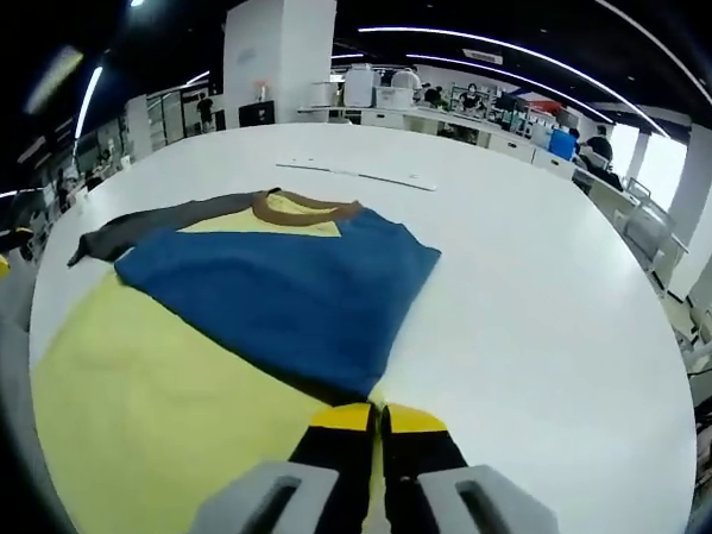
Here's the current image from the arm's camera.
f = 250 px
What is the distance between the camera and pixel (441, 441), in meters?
~0.067 m

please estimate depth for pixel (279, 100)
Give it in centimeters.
~217.2 cm

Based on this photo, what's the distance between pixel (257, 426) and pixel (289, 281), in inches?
~4.0 in

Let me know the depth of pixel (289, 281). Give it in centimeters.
~17.7 cm

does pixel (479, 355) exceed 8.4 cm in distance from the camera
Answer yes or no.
yes

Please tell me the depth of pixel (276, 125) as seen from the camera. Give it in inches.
~38.4 in

